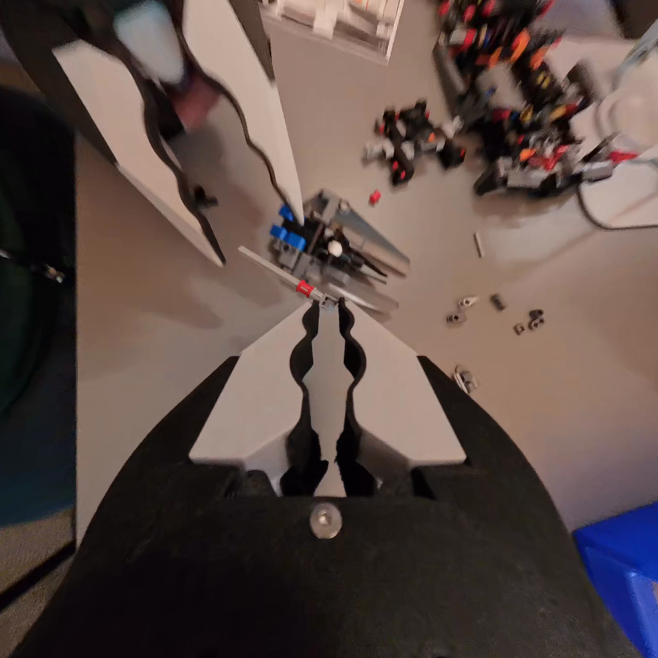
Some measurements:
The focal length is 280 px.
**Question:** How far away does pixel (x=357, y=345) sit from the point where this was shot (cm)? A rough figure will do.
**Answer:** 10

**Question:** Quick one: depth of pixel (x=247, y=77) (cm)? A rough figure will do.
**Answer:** 13

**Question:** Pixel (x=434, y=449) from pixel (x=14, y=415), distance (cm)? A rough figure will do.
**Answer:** 36

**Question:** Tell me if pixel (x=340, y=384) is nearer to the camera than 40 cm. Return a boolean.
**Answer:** True

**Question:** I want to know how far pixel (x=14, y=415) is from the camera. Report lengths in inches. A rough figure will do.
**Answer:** 10

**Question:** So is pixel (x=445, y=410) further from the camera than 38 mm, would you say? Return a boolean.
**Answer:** True

